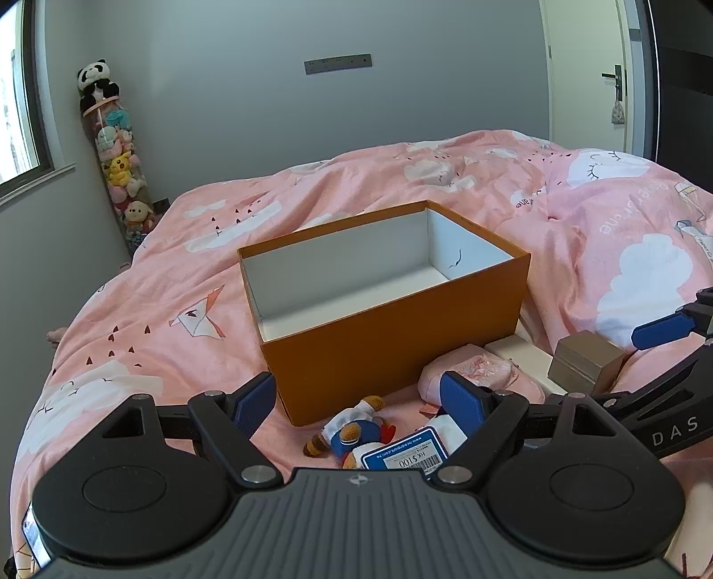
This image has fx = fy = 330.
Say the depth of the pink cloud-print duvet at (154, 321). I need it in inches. 18.2 inches.
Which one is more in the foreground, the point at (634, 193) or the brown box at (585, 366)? The brown box at (585, 366).
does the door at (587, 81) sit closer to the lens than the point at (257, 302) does Nope.
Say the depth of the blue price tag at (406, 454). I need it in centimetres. 21.9 centimetres.
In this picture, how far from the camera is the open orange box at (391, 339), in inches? 12.2 inches.
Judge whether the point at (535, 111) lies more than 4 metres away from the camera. Nope.
